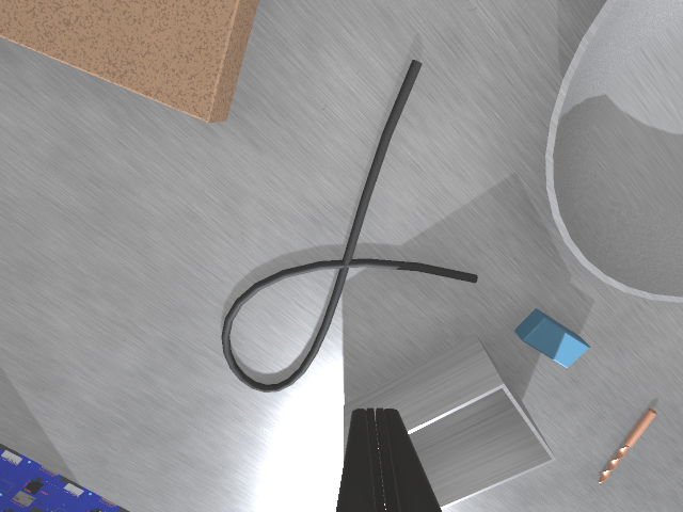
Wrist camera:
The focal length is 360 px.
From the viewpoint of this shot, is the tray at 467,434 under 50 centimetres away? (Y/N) Y
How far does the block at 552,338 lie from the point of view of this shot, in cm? approximately 20.9 centimetres
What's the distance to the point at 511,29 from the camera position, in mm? approximately 162 millimetres
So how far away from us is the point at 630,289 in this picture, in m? approximately 0.172 metres
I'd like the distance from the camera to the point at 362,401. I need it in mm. approximately 237 millimetres
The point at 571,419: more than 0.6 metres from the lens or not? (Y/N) N
